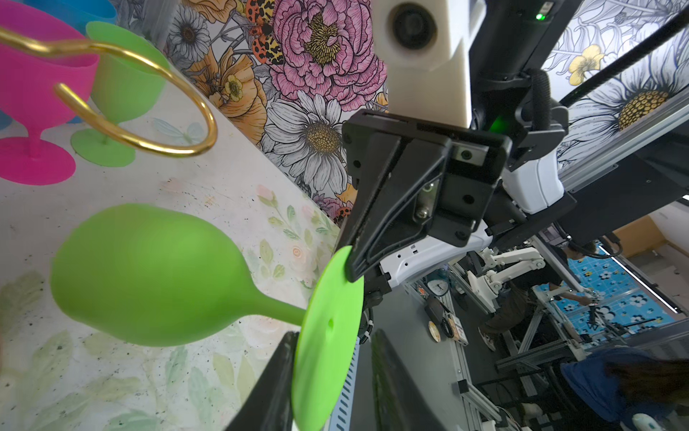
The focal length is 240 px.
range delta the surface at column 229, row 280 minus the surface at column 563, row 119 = -9 centimetres
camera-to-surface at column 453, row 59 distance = 11 centimetres
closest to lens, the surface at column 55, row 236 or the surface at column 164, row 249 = the surface at column 164, row 249
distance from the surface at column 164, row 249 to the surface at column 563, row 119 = 33 centimetres
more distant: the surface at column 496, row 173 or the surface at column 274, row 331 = the surface at column 274, row 331
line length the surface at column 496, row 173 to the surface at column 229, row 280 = 16 centimetres
